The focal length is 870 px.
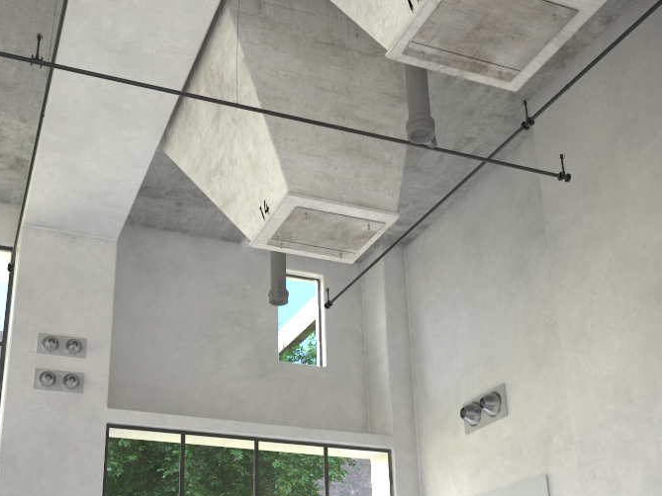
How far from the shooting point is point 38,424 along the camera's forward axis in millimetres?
11499

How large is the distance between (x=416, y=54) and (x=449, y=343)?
7311 millimetres

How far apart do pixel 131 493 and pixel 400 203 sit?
70.4ft

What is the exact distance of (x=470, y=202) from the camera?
1373 centimetres

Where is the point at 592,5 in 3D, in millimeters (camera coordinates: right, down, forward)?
(1838, -1693, 6585)

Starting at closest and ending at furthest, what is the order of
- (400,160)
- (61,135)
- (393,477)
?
(400,160) → (61,135) → (393,477)

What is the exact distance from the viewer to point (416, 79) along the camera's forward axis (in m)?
7.49

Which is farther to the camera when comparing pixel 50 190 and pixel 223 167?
pixel 50 190

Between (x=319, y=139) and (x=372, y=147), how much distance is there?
23.4 inches

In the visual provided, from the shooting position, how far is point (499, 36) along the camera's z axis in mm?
6800

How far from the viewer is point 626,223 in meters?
9.76

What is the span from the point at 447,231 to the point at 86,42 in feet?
22.3

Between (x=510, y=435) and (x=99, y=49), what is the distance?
7.07 metres

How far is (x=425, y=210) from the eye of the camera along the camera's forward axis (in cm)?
1436

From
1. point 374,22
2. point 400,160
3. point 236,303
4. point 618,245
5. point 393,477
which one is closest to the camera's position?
point 374,22

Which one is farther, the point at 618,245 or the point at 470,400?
the point at 470,400

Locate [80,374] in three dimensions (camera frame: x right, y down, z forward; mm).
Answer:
(-3558, 1792, 12054)

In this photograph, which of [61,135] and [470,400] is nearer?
[61,135]

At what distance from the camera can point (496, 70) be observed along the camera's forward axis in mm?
7146

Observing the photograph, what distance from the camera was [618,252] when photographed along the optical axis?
385 inches

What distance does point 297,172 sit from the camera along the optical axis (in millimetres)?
8581

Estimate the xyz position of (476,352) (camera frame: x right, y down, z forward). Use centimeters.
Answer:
(212, 153, 1279)

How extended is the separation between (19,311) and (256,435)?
153 inches
